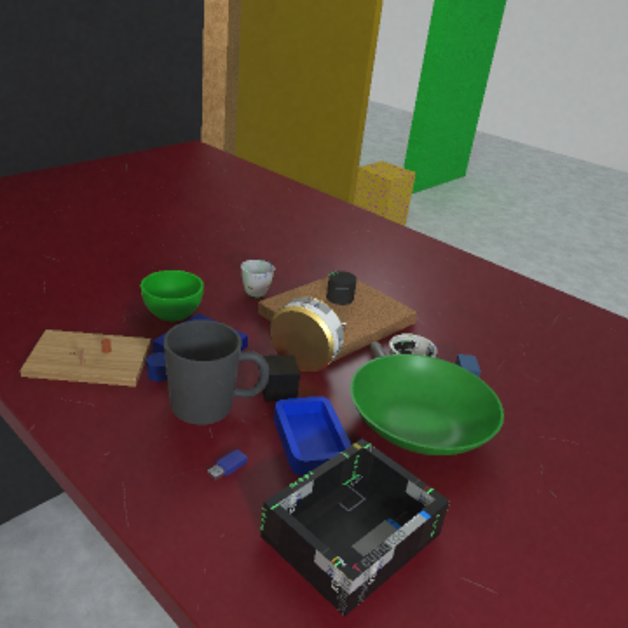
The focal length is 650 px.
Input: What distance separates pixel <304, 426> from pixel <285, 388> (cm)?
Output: 5.1 cm
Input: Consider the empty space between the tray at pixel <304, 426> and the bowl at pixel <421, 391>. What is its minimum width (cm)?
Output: 2.1 cm
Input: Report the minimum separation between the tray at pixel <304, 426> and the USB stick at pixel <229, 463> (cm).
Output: 4.1 cm
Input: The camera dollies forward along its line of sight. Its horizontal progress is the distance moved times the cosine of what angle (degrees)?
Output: 31°
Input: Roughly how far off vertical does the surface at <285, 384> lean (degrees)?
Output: 1°
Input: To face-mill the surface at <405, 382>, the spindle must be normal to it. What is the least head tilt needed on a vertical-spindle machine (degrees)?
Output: 38°
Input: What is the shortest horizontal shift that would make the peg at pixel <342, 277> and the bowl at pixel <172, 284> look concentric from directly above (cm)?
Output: 22.8 cm
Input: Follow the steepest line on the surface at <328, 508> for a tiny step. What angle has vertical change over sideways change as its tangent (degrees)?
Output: 1°
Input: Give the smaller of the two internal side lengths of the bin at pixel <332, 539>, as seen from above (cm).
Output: 8.1 cm
